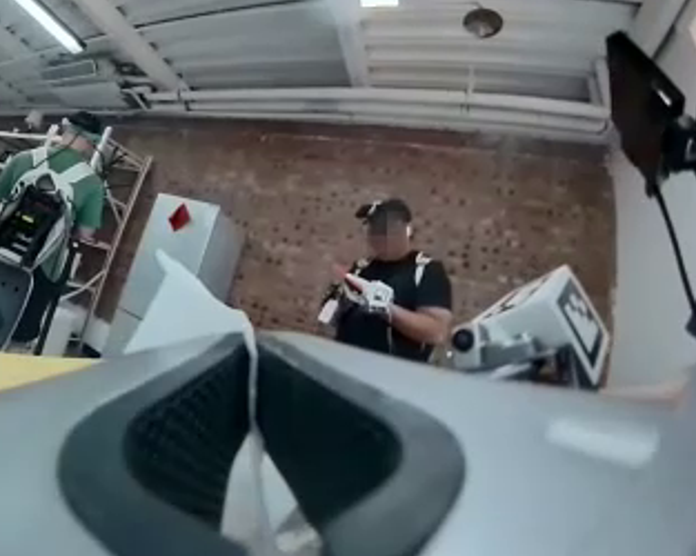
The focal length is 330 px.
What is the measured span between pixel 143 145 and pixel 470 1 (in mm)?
3179

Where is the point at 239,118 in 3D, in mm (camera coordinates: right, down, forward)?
(-957, -1437, 2717)

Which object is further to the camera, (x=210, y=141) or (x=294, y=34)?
(x=210, y=141)

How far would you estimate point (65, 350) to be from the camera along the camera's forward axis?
7.536 feet

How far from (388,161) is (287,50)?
1203mm

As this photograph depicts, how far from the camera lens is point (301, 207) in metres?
2.533

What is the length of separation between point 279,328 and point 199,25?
8.029ft

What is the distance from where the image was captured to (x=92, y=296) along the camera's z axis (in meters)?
2.575

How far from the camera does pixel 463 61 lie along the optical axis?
7.003ft

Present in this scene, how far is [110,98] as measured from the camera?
2661mm

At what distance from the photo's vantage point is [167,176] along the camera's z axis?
2726 millimetres

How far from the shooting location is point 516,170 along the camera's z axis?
238.1 centimetres

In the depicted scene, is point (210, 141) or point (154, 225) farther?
point (210, 141)

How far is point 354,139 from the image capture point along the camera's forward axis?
2554 mm

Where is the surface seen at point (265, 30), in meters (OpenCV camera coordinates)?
(-0.522, -1.821, 1.986)

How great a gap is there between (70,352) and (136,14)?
3.002 metres

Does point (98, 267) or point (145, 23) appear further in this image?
point (98, 267)
